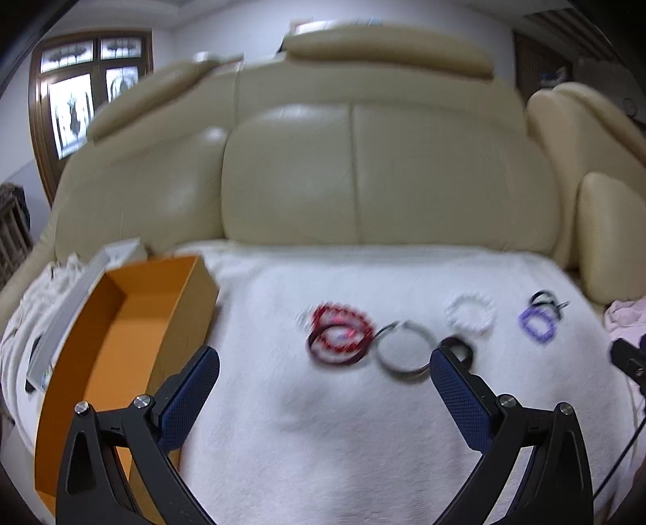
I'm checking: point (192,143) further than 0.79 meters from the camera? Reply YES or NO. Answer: NO
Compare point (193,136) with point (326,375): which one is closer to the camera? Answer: Point (326,375)
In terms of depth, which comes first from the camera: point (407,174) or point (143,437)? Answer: Point (143,437)
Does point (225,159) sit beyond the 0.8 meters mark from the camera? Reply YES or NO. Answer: NO
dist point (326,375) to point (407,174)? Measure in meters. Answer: ~0.290 meters
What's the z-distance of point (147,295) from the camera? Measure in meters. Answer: ~0.298 meters
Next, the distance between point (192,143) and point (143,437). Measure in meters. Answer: ~0.544 meters
